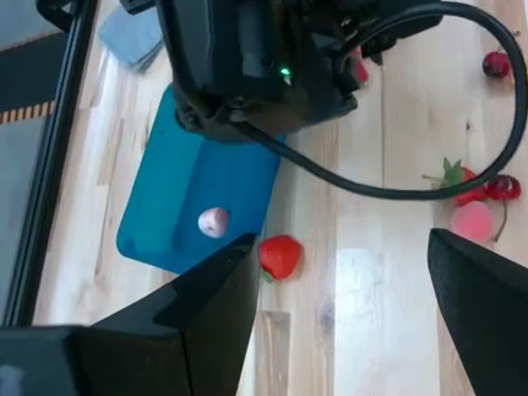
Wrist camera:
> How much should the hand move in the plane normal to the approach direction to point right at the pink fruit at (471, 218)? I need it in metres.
right by 0.119 and down by 0.080
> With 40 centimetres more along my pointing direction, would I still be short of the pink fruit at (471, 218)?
No.
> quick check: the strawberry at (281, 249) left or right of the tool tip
left
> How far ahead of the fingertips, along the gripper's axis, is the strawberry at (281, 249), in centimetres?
22.3
